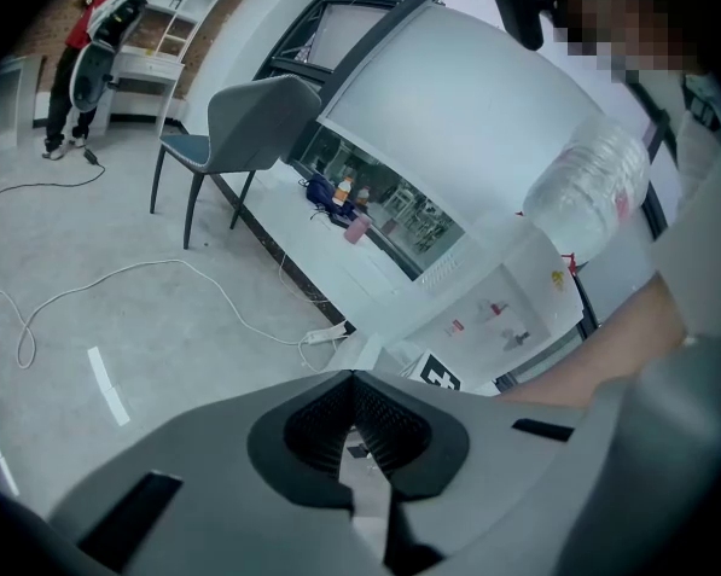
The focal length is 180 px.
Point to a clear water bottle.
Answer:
[588,193]

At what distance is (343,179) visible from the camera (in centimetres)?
116.4

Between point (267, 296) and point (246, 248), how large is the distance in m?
0.353

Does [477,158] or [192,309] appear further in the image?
[477,158]

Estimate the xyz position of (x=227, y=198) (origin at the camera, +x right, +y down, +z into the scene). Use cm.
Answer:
(-96.8, -64.5, 105.7)

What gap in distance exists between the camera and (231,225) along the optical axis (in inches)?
36.53

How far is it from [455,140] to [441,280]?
866 millimetres

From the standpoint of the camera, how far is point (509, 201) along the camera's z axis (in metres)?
0.745

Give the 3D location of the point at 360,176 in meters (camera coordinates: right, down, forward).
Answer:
(0.003, -0.752, 1.109)

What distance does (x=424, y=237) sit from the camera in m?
1.075

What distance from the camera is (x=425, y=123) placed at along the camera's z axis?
762 mm

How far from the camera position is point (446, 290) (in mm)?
387

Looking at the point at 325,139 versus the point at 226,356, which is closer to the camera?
the point at 226,356

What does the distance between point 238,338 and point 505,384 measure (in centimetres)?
154.2

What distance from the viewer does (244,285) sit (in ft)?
2.576

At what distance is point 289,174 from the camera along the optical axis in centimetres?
99.4

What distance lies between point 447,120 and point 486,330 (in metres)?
1.067
